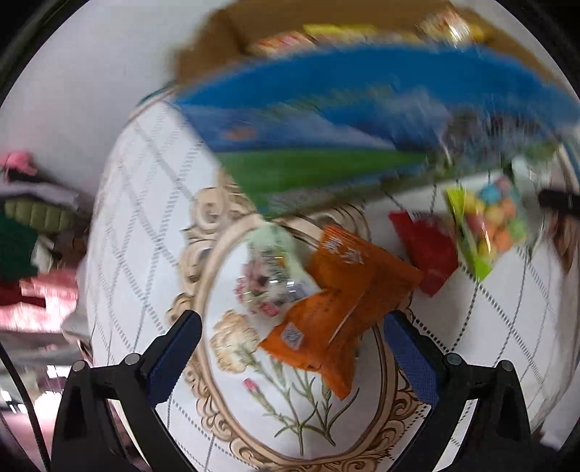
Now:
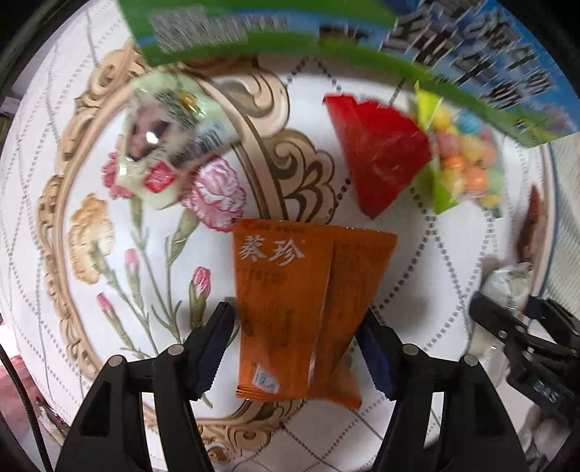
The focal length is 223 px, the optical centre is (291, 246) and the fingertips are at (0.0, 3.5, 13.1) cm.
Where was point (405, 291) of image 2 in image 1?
[465, 337]
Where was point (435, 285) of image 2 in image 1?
[488, 324]
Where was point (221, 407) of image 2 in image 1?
[342, 444]
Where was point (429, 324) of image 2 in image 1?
[486, 356]
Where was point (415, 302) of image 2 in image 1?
[475, 341]
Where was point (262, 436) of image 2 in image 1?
[370, 464]
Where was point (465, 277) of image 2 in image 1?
[510, 309]
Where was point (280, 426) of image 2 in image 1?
[385, 454]
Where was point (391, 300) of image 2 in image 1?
[455, 347]
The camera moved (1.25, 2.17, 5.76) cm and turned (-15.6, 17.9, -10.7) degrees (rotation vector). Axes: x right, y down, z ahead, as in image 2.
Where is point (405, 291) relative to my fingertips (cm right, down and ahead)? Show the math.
Same point in image 1: (465, 337)
Lens distortion: too large to triangulate
Estimated depth ≈ 11.1 cm
Right of the camera ≈ 6.3 cm
Down from the camera ≈ 2.5 cm
From the fingertips = (right, down, depth) − fingertips = (6.3, 2.5, 11.1) − (0.0, 3.5, 13.1) = (6.3, -1.0, -2.0) cm
Between the fingers? no
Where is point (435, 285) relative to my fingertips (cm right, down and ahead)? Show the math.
Same point in image 1: (488, 324)
Lens distortion: too large to triangulate
Estimated depth ≈ 11.1 cm
Right of the camera ≈ 8.5 cm
Down from the camera ≈ 2.4 cm
From the fingertips = (right, down, depth) − fingertips = (8.5, 2.4, 11.1) − (0.0, 3.5, 13.1) = (8.5, -1.1, -2.0) cm
Between the fingers? no
